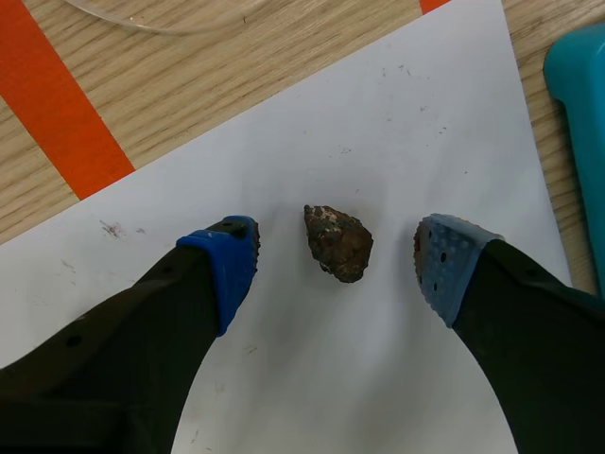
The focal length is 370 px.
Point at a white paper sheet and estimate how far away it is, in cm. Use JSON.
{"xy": [425, 122], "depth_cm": 11.6}
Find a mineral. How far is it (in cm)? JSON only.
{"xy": [337, 242], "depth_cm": 10.6}
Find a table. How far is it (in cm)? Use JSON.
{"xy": [312, 57], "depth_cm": 10.7}
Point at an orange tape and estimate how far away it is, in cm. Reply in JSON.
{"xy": [57, 105], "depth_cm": 10.4}
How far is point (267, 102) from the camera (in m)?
0.109
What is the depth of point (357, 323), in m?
0.138
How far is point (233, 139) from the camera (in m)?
0.112
